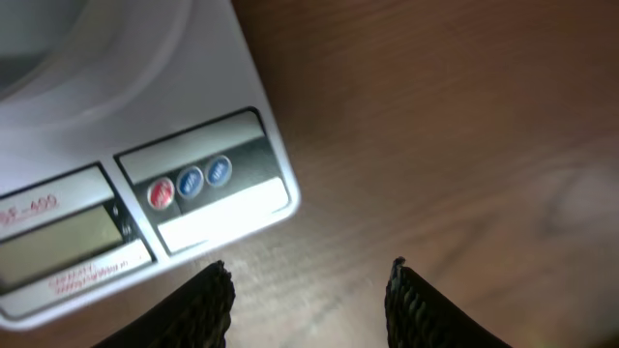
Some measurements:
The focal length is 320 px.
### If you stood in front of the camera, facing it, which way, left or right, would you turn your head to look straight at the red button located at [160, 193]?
right

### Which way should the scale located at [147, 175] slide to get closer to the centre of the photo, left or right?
right

